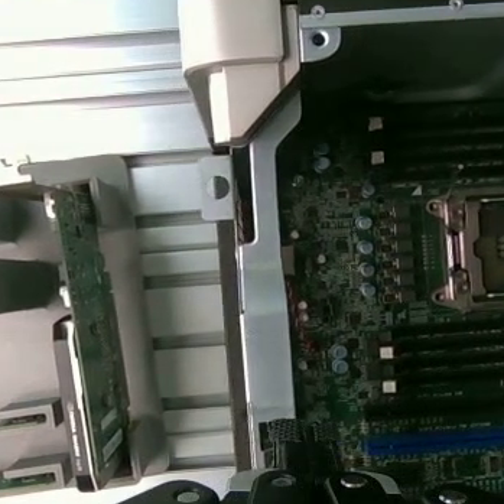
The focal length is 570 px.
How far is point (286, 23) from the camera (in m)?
0.20
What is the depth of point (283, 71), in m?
0.20
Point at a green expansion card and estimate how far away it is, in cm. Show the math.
Location: (87, 345)
Opposite edges: (63, 188), (108, 478)
Size in the image = √((108 - 63)² + (478 - 188)²) = 293 px
True size ≈ 15.5 cm
Depth = focal length · true size / size in the image = 570 · 15.5 / 293 = 30.2 cm
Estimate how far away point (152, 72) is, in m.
0.37
